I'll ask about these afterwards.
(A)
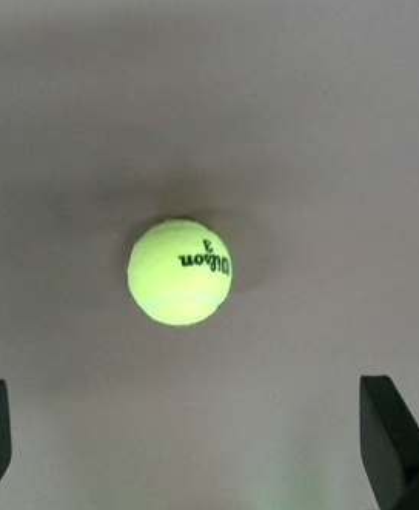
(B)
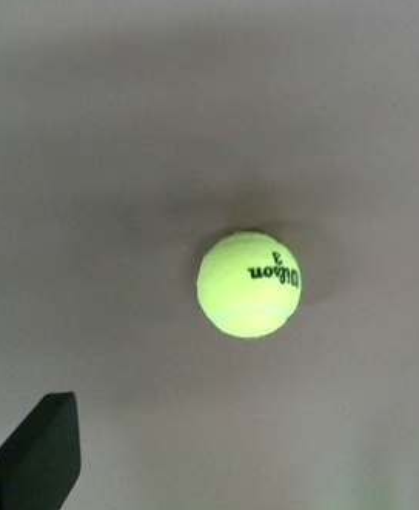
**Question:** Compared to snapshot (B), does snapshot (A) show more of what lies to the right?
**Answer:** Yes

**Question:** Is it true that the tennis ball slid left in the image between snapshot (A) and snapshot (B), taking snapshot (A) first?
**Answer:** No

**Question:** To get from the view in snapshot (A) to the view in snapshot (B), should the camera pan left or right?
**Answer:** Left

